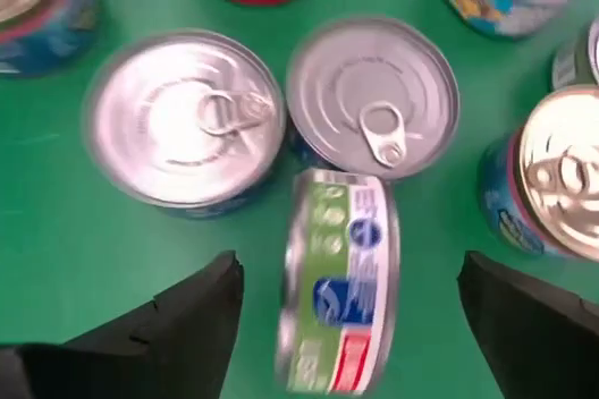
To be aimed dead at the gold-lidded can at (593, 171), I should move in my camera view up.
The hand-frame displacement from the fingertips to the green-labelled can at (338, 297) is 0.3 centimeters left, 0.9 centimeters down and 0.0 centimeters forward.
